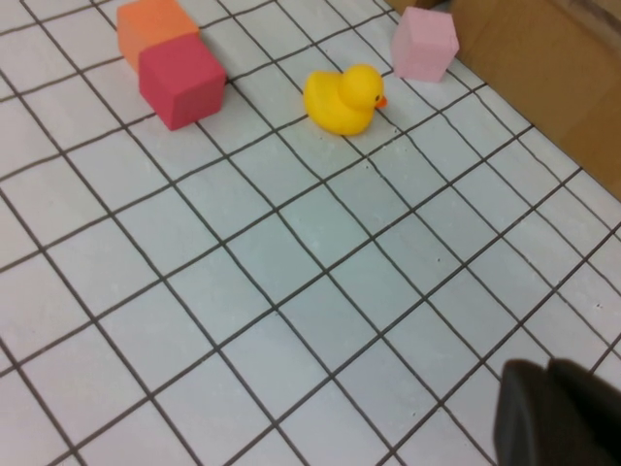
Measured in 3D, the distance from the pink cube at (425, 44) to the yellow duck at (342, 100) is 0.08 m.
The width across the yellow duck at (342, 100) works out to 0.05 m.
